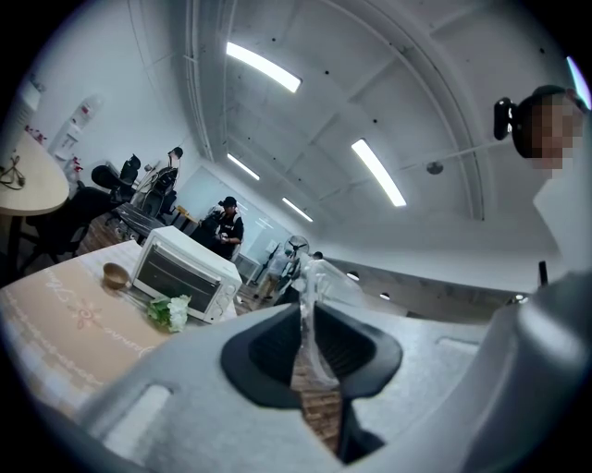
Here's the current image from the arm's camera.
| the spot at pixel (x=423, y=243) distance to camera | 8.2 feet |
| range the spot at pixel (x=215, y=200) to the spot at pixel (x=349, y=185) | 14.0 feet |
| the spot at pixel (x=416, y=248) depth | 8.5 feet |
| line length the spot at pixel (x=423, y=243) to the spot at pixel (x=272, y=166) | 15.7 feet |
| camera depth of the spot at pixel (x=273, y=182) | 17.0 feet |
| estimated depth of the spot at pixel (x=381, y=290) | 19.9 feet |
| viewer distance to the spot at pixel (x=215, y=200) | 13.8 feet |
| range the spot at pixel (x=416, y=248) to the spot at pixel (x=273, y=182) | 16.5 feet |
